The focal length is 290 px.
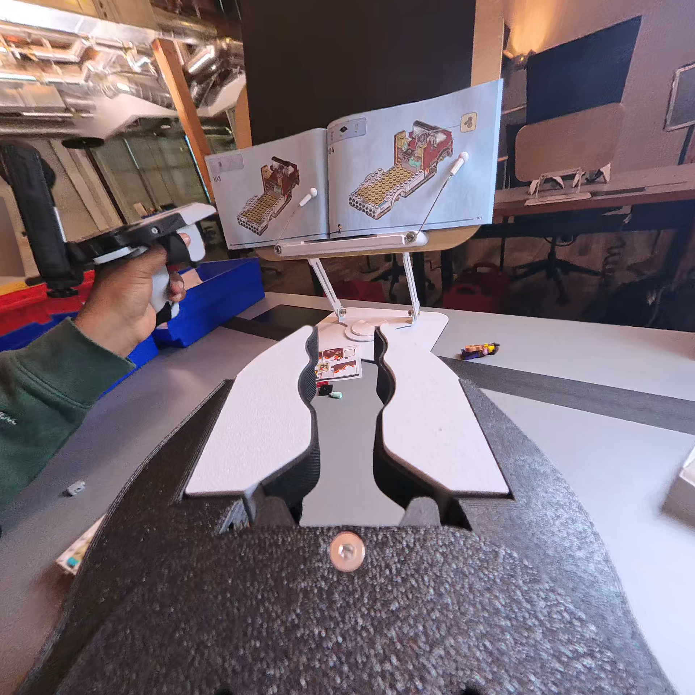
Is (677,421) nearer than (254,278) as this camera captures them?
Yes

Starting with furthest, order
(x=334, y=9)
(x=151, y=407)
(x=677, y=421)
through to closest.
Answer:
(x=151, y=407), (x=334, y=9), (x=677, y=421)

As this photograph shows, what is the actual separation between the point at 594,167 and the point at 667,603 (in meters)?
1.60

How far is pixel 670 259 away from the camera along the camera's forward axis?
1.32 m

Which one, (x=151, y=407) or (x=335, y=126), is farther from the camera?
(x=151, y=407)

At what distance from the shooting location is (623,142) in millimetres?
3289

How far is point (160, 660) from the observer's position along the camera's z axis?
0.04 meters

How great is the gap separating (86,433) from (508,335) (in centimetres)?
59.2

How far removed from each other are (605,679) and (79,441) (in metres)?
0.52

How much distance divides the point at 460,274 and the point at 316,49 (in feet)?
6.27

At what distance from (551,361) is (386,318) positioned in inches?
9.76

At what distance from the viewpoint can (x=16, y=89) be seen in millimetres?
3897

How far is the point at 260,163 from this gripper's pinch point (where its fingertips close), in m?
0.37

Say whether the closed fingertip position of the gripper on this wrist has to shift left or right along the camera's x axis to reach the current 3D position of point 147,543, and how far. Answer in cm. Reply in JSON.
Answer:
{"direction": "left", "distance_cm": 3.7}

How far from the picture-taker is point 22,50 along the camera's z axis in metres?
3.36

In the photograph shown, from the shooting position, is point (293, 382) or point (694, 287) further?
point (694, 287)

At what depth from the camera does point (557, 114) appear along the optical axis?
44.82 inches

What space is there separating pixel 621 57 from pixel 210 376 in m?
1.55

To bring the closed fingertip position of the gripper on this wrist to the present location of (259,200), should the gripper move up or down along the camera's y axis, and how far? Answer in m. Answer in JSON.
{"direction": "up", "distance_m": 0.199}

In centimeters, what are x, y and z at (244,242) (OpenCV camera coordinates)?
(-15.7, -16.0, 44.4)

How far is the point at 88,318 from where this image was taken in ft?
0.99

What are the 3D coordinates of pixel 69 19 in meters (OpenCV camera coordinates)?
(-2.414, -2.848, 2.530)

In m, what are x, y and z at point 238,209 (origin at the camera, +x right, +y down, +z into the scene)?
(-0.160, -0.203, 0.428)

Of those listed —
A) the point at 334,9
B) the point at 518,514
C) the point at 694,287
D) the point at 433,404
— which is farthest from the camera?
the point at 694,287

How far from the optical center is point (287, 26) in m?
0.35

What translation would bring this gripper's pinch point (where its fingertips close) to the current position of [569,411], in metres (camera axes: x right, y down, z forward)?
(0.212, 0.069, 0.133)

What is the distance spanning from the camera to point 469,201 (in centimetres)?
30.2
